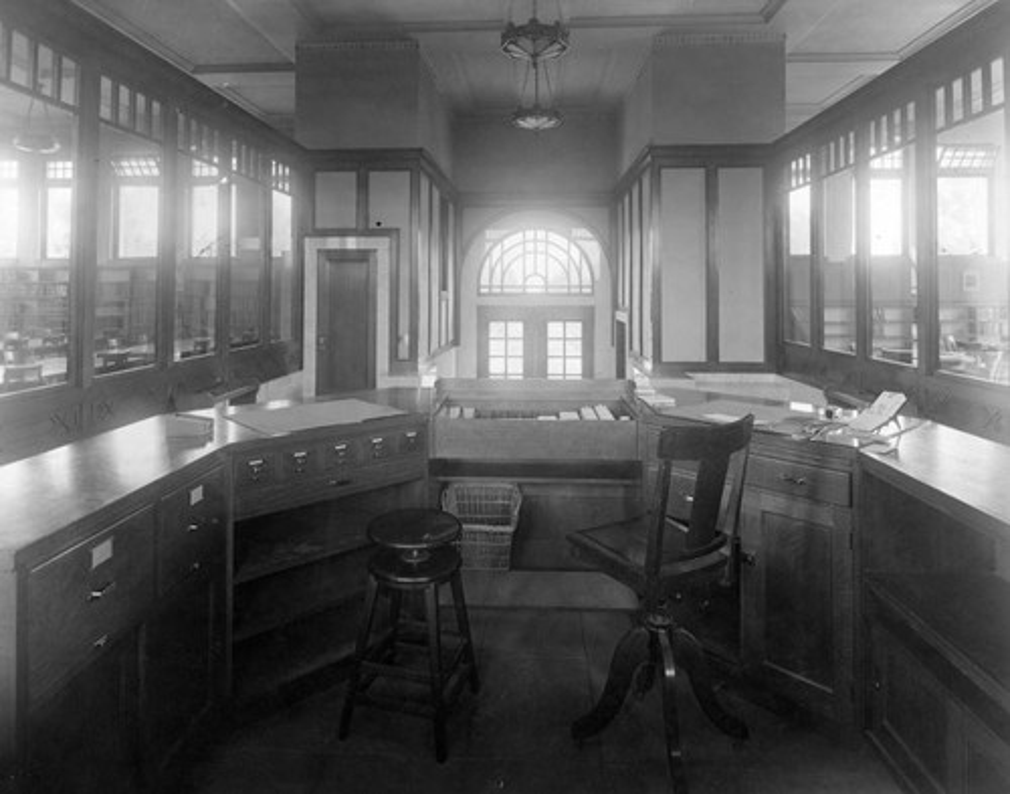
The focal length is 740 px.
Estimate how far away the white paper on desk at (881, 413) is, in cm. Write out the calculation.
Opposite edges: (857, 431), (902, 392)
Actual size ≈ 21.1 cm
Size in pixels = √((902 - 857)² + (431 - 392)²) = 60 px
Depth = focal length · actual size / size in pixels = 740 · 21.1 / 60 = 260.2 cm
